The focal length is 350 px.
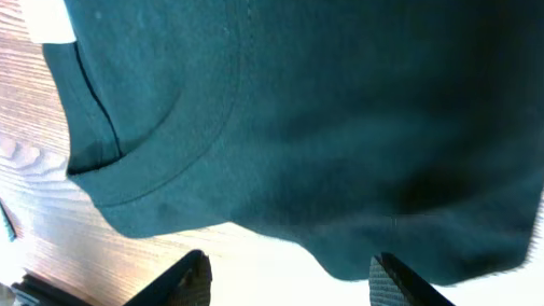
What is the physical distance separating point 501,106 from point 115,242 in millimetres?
304

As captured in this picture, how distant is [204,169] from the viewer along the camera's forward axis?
0.20 m

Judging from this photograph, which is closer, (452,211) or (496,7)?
(496,7)

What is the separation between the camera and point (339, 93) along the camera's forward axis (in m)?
0.15

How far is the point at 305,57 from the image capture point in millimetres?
149

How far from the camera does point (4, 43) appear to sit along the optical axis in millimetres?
247

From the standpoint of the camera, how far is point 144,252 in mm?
296

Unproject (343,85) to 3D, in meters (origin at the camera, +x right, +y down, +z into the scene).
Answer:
(0.031, -0.029, 0.148)

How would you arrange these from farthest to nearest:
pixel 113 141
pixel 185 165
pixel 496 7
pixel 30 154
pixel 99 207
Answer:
pixel 30 154 → pixel 99 207 → pixel 113 141 → pixel 185 165 → pixel 496 7

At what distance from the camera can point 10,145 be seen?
313 millimetres

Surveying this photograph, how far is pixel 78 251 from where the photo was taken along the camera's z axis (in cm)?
35.3

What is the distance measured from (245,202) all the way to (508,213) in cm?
13.0

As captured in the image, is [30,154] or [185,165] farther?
[30,154]

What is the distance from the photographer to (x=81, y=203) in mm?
305

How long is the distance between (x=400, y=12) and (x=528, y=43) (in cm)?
4.5

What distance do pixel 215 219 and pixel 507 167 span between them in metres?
0.16

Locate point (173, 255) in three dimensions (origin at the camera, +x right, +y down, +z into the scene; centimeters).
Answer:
(-7.6, 8.0, 27.9)

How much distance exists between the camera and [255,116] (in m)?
0.17

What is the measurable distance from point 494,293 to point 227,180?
14.8 centimetres

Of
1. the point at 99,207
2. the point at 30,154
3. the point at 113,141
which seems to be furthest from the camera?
the point at 30,154

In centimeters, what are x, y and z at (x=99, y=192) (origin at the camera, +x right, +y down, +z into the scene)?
(-11.8, 2.7, 24.7)

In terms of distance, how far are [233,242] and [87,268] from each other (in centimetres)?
20.9
